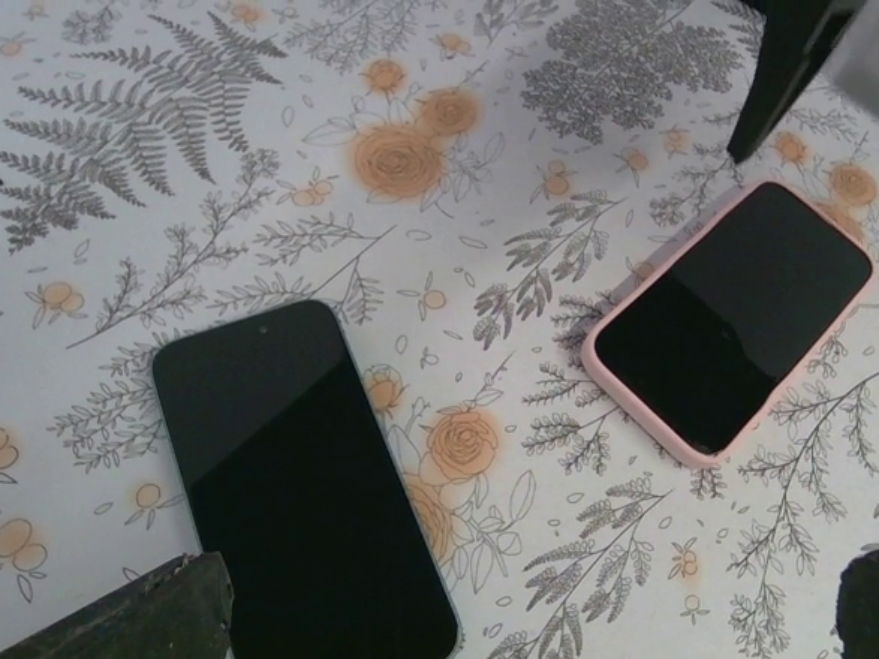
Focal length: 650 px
**If this photo were cropped to just its left half, would most of the pink case at (691, 457) survive the crop?**
no

**Suppose someone nudged the bare dark phone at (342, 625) closer to the gripper. In the camera's view, would it shift right or left?**
right

